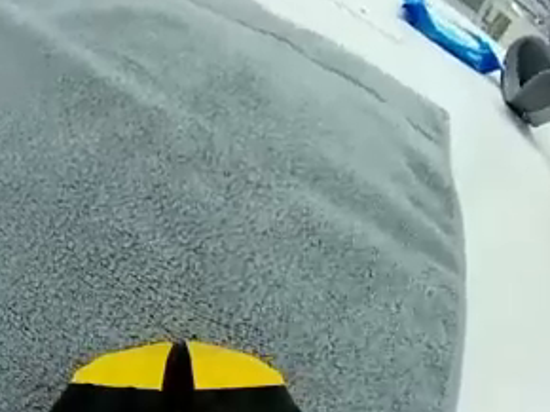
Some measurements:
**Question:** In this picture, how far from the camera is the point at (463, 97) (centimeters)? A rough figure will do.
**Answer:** 40

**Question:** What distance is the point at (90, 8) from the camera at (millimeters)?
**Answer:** 216

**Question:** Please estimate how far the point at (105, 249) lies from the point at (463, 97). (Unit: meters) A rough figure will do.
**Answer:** 0.41

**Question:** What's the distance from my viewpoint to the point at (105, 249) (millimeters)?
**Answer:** 129

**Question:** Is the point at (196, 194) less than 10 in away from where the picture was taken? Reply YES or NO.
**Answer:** YES

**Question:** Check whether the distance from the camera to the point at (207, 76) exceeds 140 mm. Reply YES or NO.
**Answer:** YES

